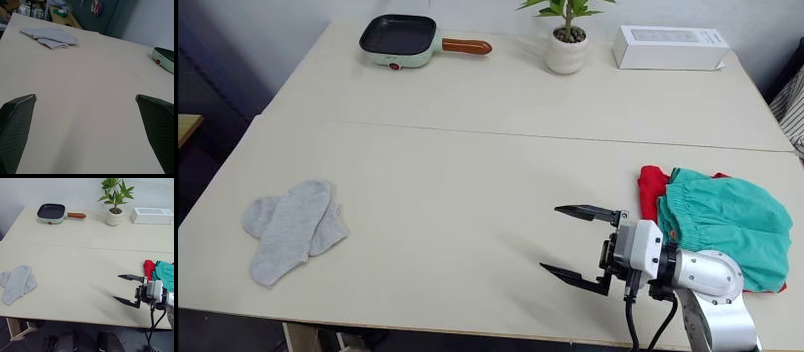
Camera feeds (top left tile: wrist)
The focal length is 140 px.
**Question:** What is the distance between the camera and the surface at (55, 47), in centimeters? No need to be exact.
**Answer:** approx. 41 cm

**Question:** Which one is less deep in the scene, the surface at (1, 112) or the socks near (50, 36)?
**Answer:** the surface at (1, 112)

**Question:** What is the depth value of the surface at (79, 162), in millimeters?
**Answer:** approx. 163 mm

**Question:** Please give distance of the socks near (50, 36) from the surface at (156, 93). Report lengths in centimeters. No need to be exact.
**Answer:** approx. 35 cm

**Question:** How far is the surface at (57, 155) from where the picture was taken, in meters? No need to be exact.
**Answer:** approx. 0.16 m

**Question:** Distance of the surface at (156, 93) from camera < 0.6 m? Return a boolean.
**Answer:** true

